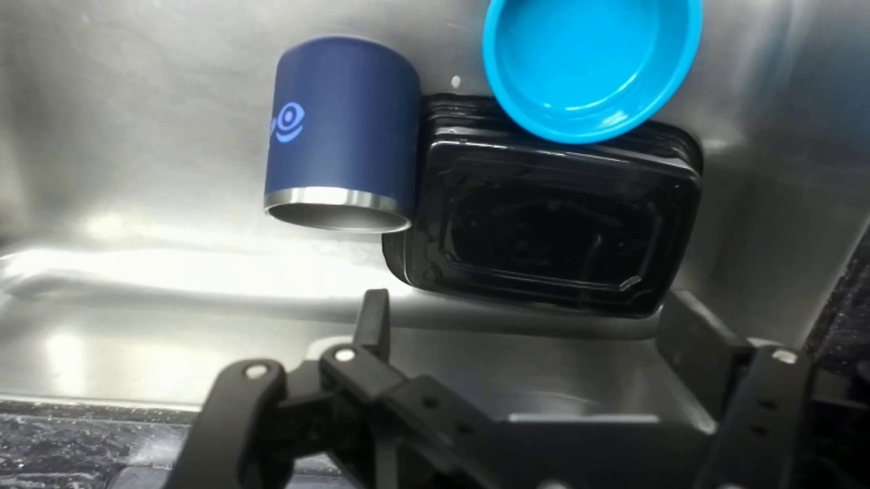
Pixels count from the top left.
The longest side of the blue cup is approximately 12.1 cm.
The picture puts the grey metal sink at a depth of 35.6 cm.
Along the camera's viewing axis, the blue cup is 26.3 cm out.
